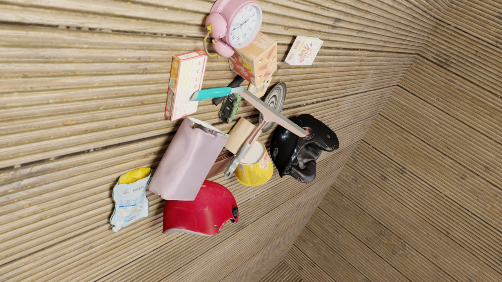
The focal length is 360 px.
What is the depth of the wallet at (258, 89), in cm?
103.8
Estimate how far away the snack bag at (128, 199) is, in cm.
89.0
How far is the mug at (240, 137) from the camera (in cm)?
111.4
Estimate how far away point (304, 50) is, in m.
1.087
